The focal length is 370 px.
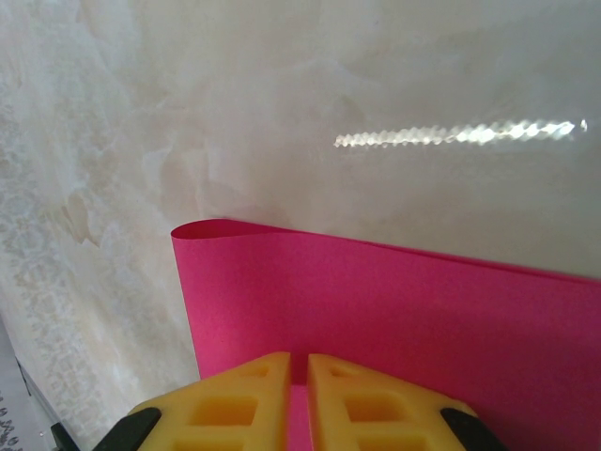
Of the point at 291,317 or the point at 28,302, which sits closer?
the point at 291,317

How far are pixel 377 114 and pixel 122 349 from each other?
19.0cm

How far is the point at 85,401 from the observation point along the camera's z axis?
0.998 ft

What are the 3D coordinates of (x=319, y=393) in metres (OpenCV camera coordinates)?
(0.004, 0.031, 0.069)

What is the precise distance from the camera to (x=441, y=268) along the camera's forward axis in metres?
0.06

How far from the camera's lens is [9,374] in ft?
1.94

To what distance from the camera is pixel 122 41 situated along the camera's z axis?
0.11 meters

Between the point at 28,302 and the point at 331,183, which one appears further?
the point at 28,302

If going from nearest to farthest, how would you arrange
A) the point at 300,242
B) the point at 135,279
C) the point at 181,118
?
the point at 300,242 < the point at 181,118 < the point at 135,279

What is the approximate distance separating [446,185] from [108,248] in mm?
156

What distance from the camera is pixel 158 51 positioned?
0.327ft

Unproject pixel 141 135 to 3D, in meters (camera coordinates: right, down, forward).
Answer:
(-0.052, -0.030, 0.119)

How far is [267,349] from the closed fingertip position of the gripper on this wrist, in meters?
0.01

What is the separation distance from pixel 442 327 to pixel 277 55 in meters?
0.06

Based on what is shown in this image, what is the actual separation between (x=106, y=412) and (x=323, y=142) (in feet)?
0.93

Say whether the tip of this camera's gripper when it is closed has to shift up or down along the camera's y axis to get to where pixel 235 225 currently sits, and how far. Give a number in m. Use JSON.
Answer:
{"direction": "up", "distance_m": 0.036}

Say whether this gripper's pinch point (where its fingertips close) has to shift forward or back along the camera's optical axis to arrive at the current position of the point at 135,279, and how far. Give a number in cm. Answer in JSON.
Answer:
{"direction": "forward", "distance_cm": 6.2}

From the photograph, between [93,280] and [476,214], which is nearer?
[476,214]

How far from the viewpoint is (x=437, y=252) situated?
62mm

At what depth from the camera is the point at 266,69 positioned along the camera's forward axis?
0.08 meters

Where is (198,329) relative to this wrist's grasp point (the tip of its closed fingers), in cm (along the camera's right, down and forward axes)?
(-3.1, -0.6, 1.6)

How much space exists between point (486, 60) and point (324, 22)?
2.9cm

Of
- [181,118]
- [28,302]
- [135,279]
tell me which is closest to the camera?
[181,118]

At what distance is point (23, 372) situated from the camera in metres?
0.57

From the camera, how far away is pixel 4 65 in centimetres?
19.8

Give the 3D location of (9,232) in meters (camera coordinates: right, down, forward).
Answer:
(-0.259, 0.003, 0.325)

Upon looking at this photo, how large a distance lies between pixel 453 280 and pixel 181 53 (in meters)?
0.08
